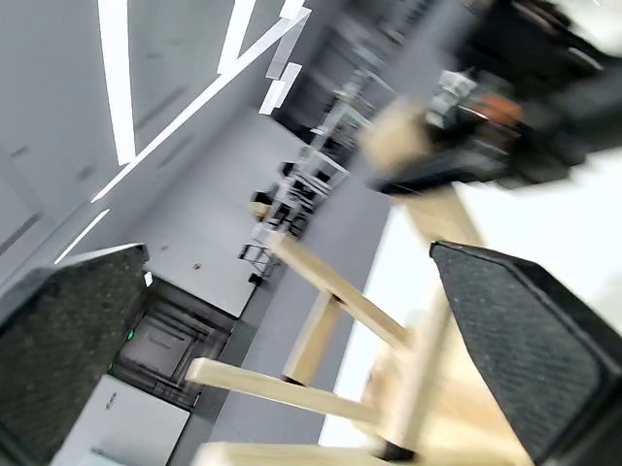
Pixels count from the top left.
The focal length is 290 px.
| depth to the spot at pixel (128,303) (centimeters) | 8.4 |
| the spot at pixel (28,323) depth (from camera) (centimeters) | 5.1 |
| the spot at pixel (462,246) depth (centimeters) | 8.2 |
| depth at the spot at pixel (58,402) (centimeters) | 5.5 |
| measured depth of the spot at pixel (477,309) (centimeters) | 7.2 |
